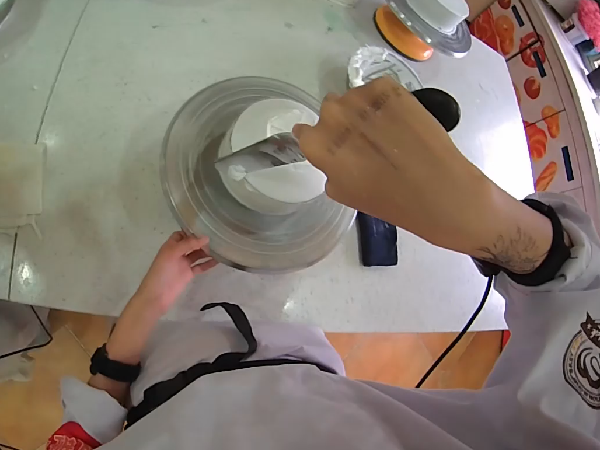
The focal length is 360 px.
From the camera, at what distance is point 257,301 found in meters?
0.602

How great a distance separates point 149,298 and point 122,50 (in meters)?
0.521

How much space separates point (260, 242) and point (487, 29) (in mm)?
2909

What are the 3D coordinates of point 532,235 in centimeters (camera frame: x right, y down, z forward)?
(15.4, 0.5, 20.0)

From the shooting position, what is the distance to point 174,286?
1.403 ft

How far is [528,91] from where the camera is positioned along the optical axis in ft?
6.553

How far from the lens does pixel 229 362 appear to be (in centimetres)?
38.6

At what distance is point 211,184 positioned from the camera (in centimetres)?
46.9

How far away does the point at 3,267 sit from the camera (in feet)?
1.403

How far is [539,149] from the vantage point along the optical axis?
191.3 centimetres

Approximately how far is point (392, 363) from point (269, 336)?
1.345 metres

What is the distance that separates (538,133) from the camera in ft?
6.336

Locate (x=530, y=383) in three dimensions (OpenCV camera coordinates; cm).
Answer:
(15.6, 9.8, 18.2)

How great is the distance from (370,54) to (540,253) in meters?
0.653

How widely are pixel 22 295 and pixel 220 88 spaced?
1.499 feet

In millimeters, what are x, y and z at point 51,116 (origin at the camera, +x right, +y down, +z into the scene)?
(-441, -209, 516)

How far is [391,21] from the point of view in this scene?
0.879 meters

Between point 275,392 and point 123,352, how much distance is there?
194mm
